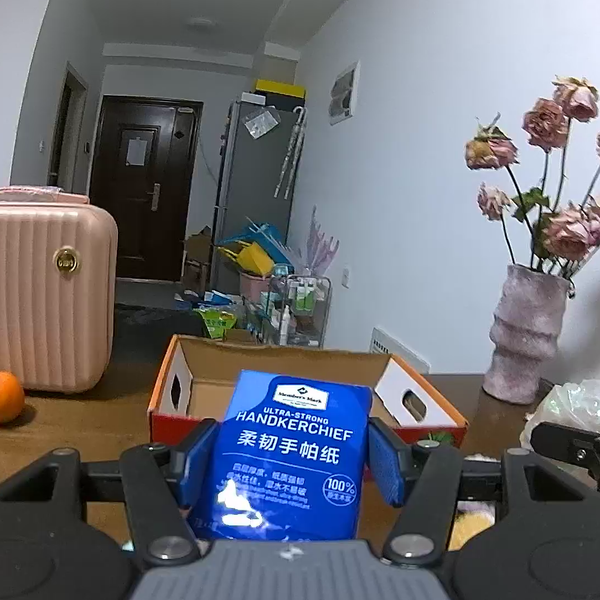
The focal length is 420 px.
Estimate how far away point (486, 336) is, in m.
1.047
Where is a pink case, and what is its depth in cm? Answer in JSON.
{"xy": [4, 286], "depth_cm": 39.2}
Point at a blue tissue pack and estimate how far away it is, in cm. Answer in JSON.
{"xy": [284, 474], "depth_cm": 12.1}
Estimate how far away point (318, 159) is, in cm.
247.4
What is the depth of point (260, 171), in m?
2.853
